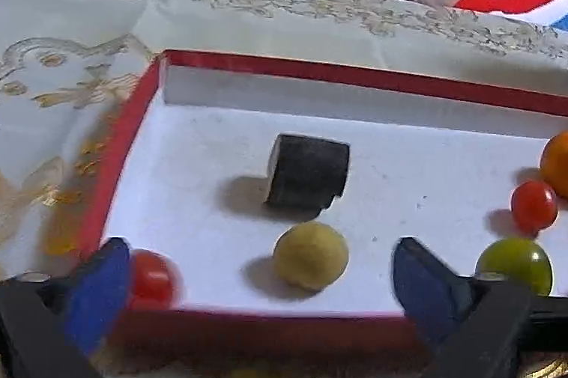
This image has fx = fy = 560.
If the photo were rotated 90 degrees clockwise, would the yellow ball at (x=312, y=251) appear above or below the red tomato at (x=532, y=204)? above
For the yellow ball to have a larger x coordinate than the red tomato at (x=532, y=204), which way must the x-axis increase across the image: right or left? left
